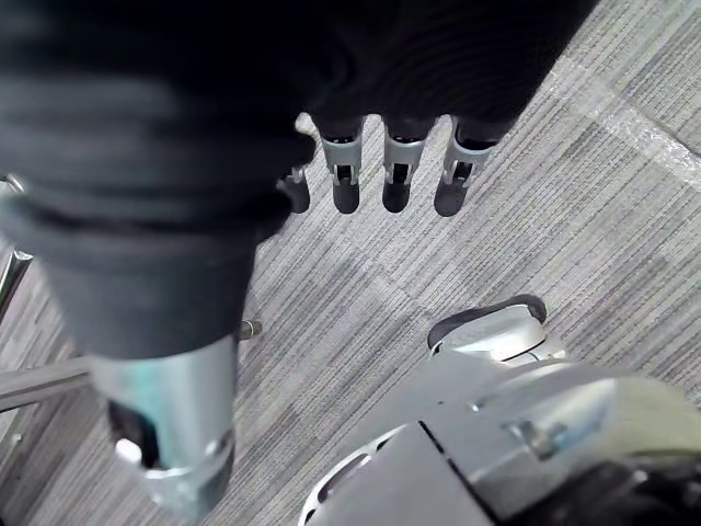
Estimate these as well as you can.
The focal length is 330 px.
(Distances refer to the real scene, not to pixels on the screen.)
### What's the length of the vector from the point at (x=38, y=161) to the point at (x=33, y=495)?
About 1302 millimeters.

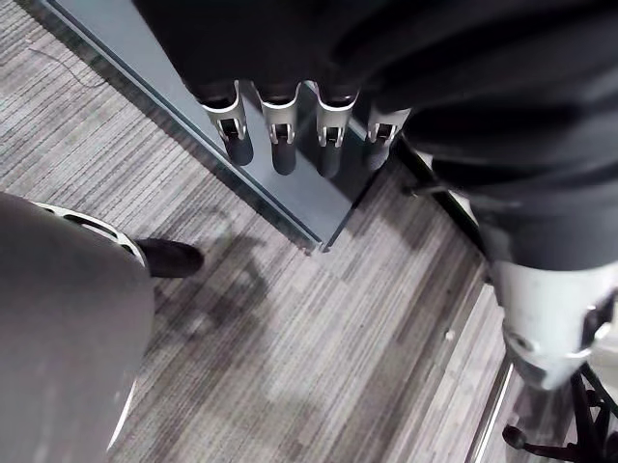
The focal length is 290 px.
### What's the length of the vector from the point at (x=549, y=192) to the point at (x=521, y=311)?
About 67 millimeters.

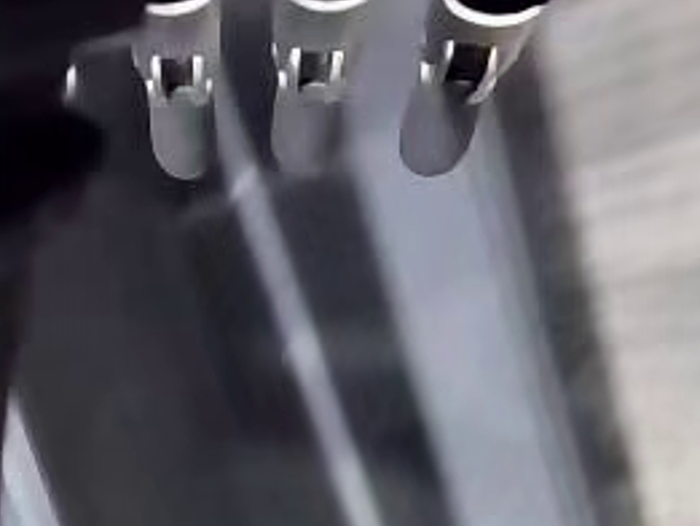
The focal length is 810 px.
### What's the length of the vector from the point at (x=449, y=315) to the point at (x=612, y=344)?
About 179 millimeters.

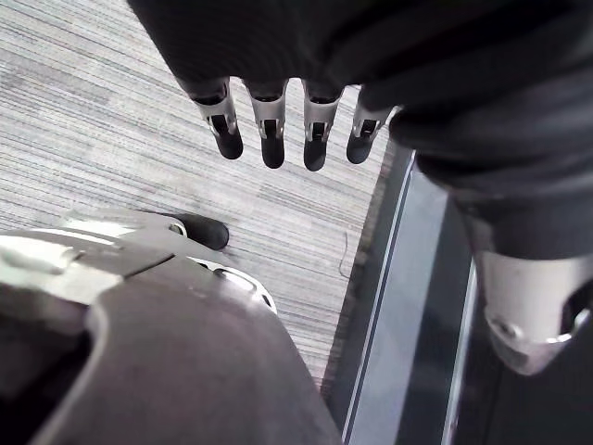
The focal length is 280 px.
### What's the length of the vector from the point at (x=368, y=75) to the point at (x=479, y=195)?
About 38 millimeters.

